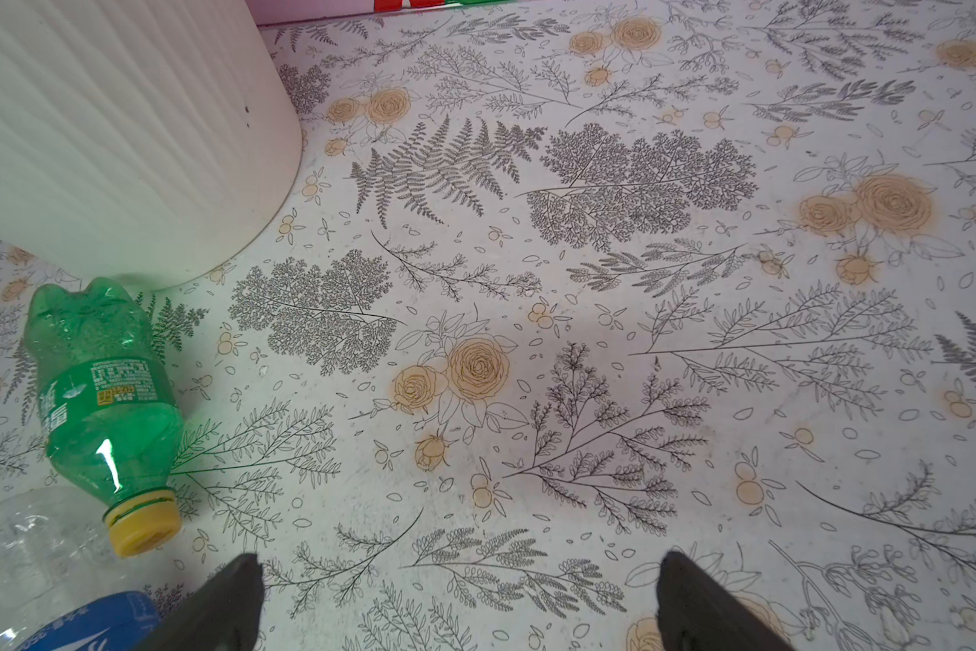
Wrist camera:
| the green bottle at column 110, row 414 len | 153 mm |
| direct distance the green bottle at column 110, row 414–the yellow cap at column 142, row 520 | 55 mm |
